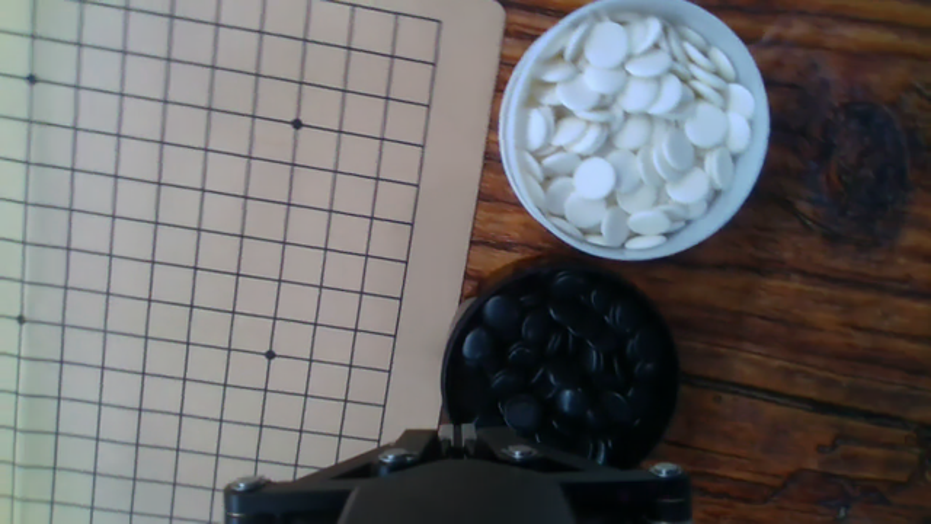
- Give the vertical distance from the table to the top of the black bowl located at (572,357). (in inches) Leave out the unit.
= 2
